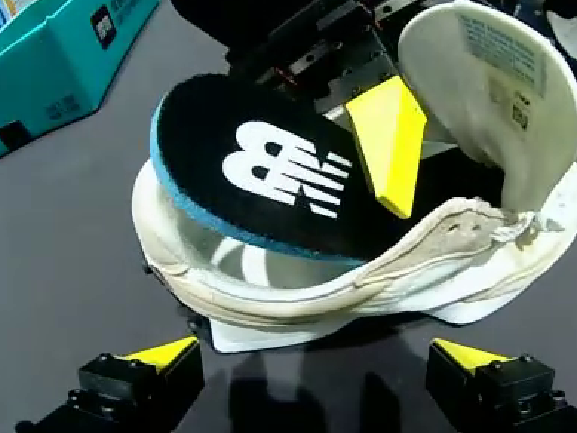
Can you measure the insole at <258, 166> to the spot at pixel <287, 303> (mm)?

54 mm

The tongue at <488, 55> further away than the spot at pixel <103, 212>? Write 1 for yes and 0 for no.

0

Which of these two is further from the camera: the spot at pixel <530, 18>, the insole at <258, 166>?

the spot at pixel <530, 18>

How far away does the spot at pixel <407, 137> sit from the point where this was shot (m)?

0.091 m

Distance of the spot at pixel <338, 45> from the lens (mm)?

120 mm

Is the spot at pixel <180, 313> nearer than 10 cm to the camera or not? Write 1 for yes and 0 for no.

0

